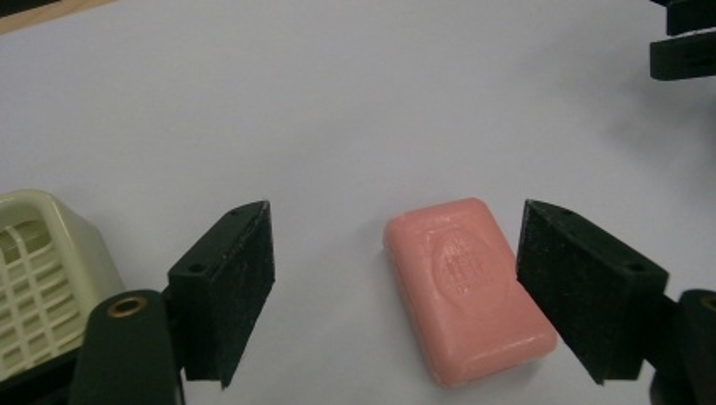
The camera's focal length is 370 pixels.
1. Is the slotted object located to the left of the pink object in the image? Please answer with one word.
Yes
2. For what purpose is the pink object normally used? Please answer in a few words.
Washing hands or the body
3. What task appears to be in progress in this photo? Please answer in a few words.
Picking up a bar of soap
4. What is the Euclidean distance between the pale green slotted soap dish at [41, 279] and the point at [607, 225]?
Close to 28.5 centimeters.
5. What distance is the pale green slotted soap dish at [41, 279] from the camera at?
16.2 centimeters.
